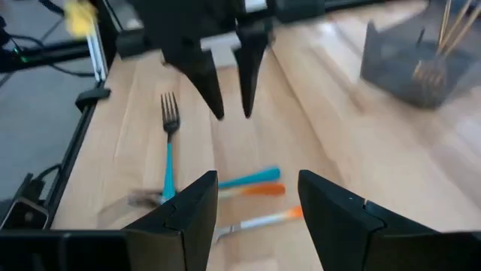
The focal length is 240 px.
> If a tag for the gripper must sit beside it facing away from the metal fork located at [170, 117], should it go on the gripper's right or left side?
a: left
b: right
b
> In the camera's view, should the gripper head right or left to get from the blue handle located at [269, 174] to the metal fork located at [170, 117]?
a: right
b: left
b
